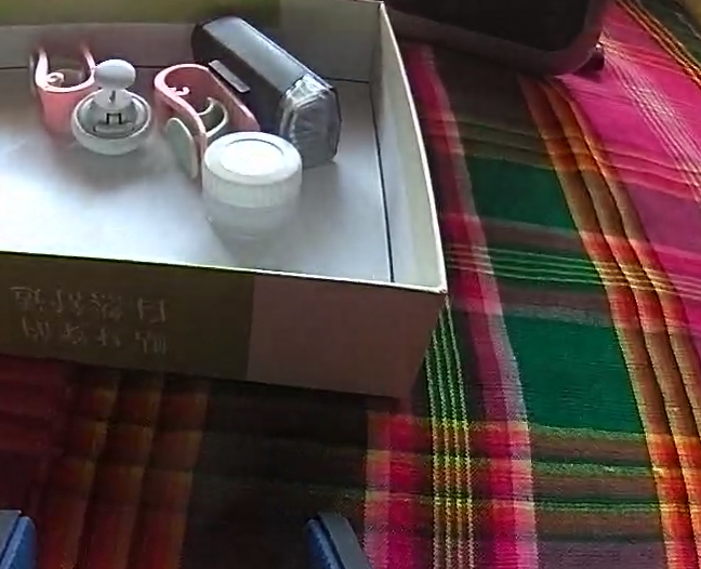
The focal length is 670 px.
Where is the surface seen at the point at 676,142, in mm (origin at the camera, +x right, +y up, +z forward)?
(156, 68, 282)

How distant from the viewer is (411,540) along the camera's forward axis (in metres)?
0.131

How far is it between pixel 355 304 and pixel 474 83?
7.02 inches

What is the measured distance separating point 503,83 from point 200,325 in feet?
0.663

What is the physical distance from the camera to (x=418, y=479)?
141 mm

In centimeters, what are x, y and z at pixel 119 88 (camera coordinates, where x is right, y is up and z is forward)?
(-6.6, 6.0, 18.5)

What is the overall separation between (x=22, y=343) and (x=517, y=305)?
130 mm

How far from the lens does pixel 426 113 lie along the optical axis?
0.250 meters

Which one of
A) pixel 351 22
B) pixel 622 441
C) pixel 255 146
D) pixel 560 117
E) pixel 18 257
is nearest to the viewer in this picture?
pixel 18 257

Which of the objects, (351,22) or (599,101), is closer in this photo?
(351,22)

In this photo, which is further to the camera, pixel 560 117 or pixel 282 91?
pixel 560 117

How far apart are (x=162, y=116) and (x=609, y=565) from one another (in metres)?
0.181

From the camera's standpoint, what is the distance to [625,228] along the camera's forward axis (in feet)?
0.728

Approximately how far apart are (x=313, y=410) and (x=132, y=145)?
0.339 feet

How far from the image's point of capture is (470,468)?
0.145m

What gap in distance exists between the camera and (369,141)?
0.731ft

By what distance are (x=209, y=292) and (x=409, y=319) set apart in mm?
40

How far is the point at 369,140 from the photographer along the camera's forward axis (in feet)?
0.731

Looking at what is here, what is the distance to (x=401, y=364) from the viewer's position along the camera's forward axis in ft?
0.474

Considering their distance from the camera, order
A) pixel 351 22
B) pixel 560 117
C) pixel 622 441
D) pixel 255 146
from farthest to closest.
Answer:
pixel 560 117
pixel 351 22
pixel 255 146
pixel 622 441

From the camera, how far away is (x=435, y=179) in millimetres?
220

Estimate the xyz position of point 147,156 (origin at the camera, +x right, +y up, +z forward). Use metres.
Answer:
(-0.063, 0.042, 0.203)

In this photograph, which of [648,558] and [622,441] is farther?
[622,441]
